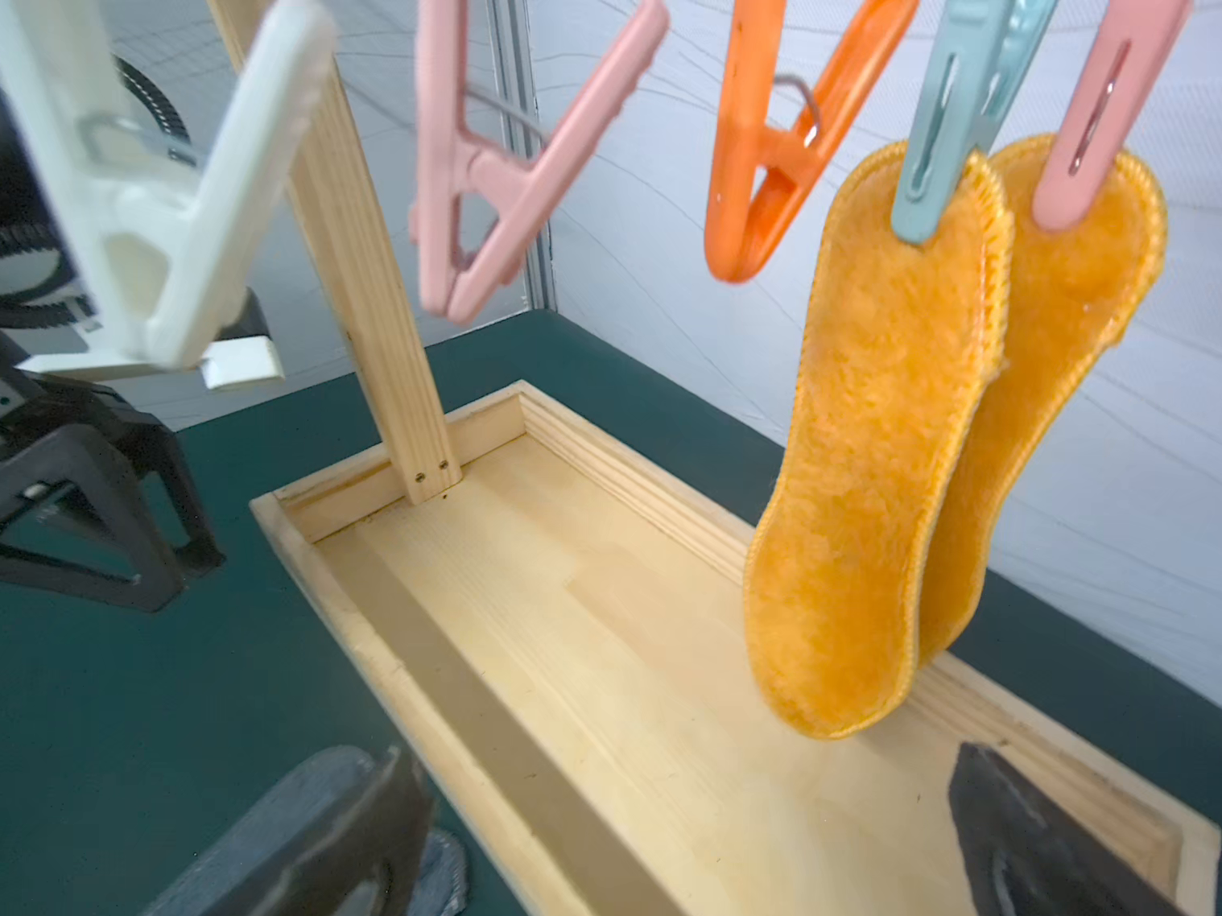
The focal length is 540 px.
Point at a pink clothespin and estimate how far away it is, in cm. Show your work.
Location: (1097, 118)
Endpoints: (1074, 92), (1134, 123)
Span in the image = sqrt((1134 - 1074)**2 + (123 - 92)**2) = 68 px
Real span ~ 1.4 cm
Distance from the camera = focal length * real span / span in the image = 540 * 1.4 / 68 = 11.1 cm
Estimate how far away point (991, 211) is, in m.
0.14
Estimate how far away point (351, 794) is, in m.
0.09
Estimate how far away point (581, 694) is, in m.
0.35
